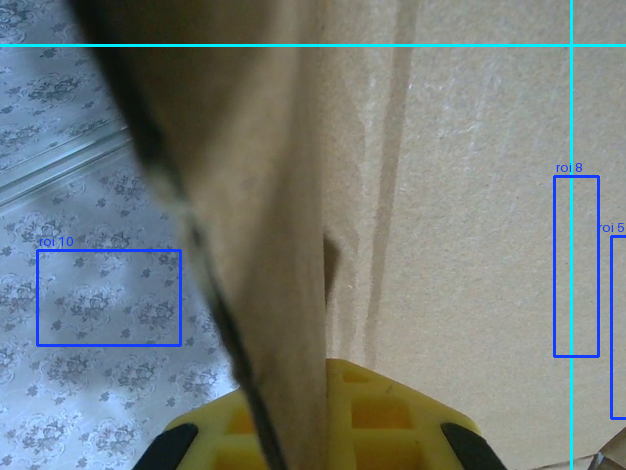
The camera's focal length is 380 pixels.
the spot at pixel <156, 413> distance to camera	53 cm
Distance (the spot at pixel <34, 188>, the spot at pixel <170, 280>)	21 cm
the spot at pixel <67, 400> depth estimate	50 cm
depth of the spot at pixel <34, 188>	50 cm
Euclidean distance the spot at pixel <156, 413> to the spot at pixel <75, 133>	39 cm
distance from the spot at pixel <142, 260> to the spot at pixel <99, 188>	12 cm
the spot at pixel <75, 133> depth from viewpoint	49 cm
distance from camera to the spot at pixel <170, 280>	55 cm
